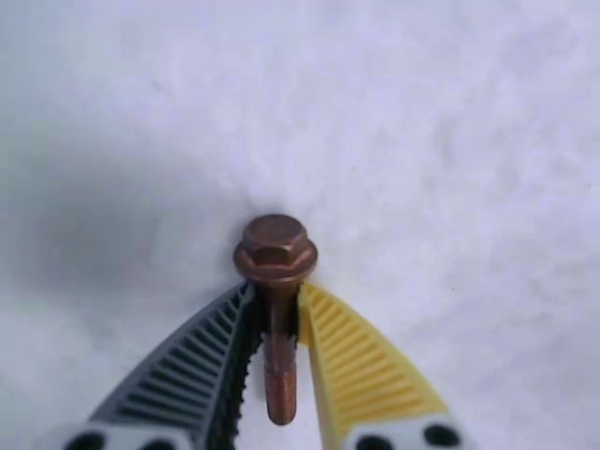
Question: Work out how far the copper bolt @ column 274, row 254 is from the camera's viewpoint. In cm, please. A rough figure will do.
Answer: 10cm.

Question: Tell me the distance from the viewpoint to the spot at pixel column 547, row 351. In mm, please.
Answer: 129mm.

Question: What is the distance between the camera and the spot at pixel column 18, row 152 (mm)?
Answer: 95mm.

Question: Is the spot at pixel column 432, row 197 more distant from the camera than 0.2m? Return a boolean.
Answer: False

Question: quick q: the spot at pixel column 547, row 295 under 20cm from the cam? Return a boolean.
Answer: True

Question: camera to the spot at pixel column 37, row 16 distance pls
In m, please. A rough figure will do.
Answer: 0.08m.

